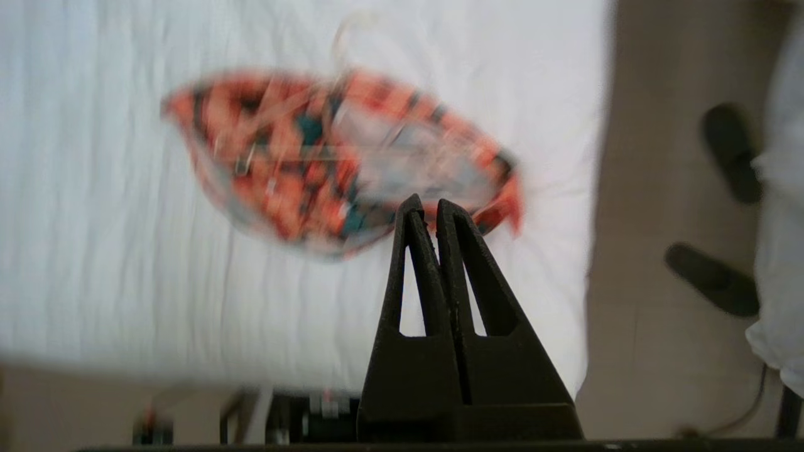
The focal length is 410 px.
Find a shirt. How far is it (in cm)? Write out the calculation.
Location: (283, 163)
Edge pixels: (194, 167), (513, 159)
Span in pixels = sqrt((513 - 194)^2 + (167 - 159)^2) = 319 px
Actual span: about 50.8 cm
Depth = focal length * actual span / span in pixels = 410 * 50.8 / 319 = 65.3 cm
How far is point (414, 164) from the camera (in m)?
0.582
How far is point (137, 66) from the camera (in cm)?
66.2
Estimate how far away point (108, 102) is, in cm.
66.6
